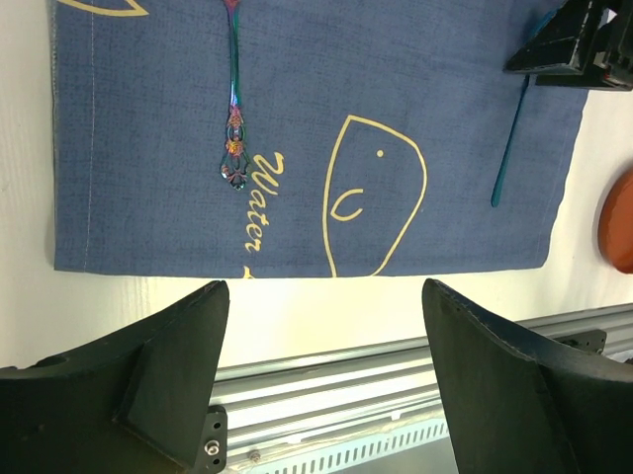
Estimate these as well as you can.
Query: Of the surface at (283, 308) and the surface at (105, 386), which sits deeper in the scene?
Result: surface at (283, 308)
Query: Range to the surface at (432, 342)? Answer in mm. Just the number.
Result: 134
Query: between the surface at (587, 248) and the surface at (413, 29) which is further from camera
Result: surface at (587, 248)
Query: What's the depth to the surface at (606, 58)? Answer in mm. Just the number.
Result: 317
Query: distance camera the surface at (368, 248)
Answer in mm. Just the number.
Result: 382
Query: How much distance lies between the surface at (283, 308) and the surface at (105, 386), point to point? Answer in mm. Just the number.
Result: 300
